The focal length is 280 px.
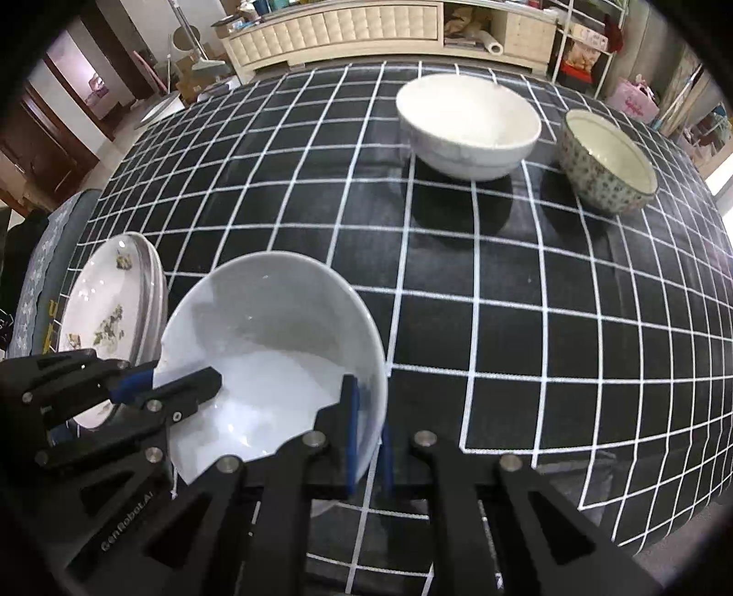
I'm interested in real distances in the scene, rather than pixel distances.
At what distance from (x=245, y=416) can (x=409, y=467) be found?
104 mm

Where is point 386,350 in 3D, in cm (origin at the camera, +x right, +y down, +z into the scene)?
(1.2, 2.4, 17.2)

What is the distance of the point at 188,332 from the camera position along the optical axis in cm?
12.3

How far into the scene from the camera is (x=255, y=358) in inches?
5.76

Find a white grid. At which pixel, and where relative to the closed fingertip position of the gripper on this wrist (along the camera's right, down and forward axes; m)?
[504,284], offset (0.091, -0.054, 0.044)

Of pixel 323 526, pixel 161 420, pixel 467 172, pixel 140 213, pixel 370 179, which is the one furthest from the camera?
pixel 140 213

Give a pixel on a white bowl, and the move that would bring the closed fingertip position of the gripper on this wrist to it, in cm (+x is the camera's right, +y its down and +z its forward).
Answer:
[467,125], offset (8.9, -20.3, 7.2)

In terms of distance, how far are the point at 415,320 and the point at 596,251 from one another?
16.7 centimetres

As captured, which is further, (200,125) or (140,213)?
(200,125)

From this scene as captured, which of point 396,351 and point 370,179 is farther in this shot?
point 370,179

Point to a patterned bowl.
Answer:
(604,160)

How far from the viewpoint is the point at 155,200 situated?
0.259 meters

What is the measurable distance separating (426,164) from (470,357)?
0.161 meters

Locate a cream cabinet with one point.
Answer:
(366, 23)

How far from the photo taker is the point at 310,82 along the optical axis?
0.287 meters

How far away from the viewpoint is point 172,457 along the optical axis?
0.091m

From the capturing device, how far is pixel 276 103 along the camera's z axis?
280mm

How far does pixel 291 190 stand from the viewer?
222 mm

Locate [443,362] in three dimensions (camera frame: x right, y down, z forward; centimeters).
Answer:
(4.6, 3.2, 16.4)

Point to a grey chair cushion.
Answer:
(50, 239)

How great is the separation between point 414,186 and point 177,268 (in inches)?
8.79

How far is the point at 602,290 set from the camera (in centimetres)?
16.0
